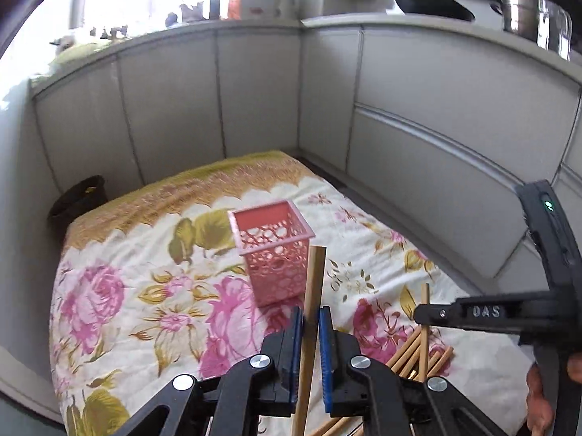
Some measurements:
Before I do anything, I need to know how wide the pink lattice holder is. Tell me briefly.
About 7 cm.

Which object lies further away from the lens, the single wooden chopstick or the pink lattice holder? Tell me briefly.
the pink lattice holder

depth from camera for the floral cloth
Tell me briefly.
29 cm or so.

